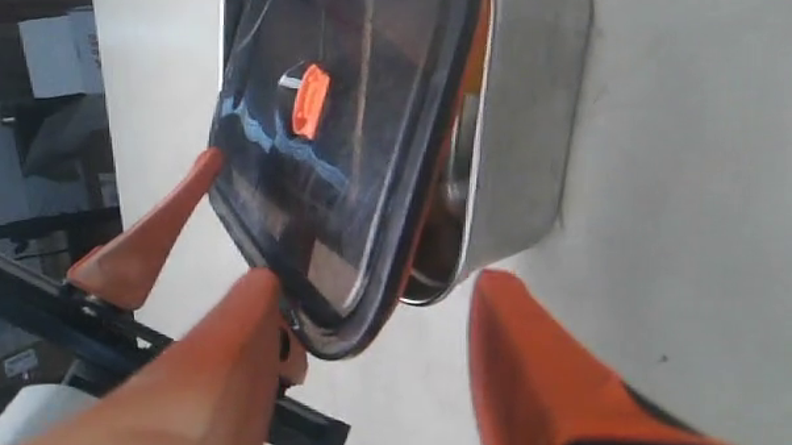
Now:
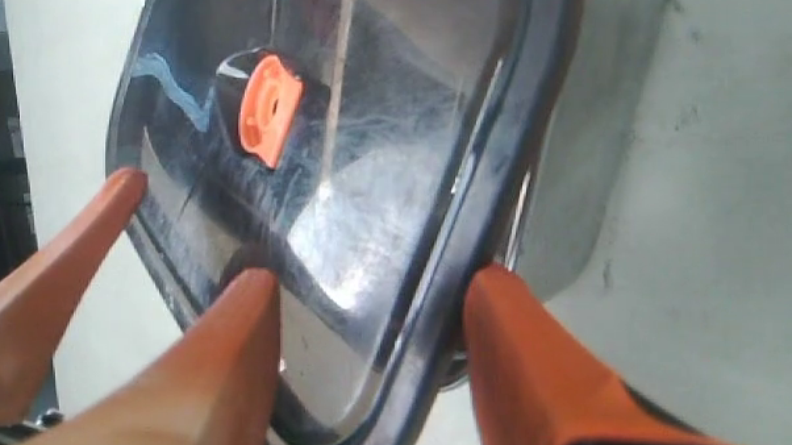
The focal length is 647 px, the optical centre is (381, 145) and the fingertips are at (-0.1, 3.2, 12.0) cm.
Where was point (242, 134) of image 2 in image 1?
[294, 124]
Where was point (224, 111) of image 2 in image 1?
[282, 109]
